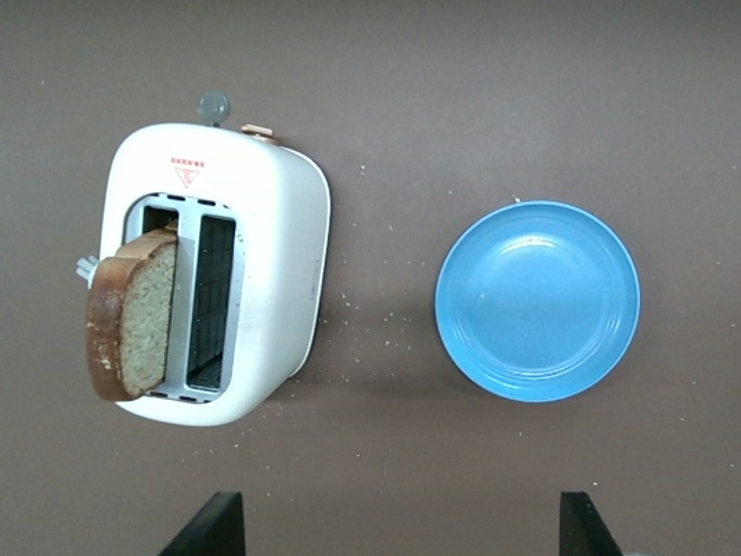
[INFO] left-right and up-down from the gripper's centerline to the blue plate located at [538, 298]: Right by 111 mm and up by 32 mm
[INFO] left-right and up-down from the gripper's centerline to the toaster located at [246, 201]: Left by 123 mm and up by 113 mm
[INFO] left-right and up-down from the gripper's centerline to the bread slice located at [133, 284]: Left by 176 mm and up by 58 mm
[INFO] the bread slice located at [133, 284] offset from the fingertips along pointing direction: 167 mm
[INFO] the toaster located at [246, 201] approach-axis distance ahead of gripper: 218 mm
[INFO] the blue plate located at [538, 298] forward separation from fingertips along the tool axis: 377 mm
